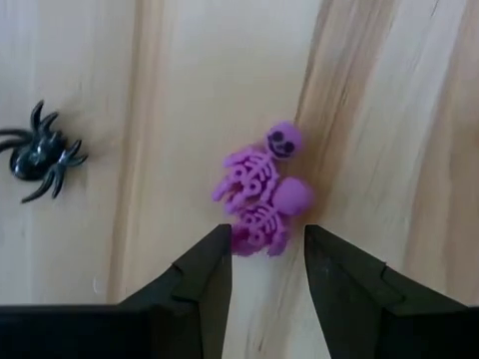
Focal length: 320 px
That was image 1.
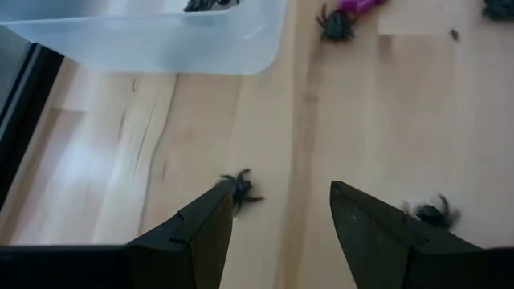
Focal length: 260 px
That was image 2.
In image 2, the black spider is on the right.
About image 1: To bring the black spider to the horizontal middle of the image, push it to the right.
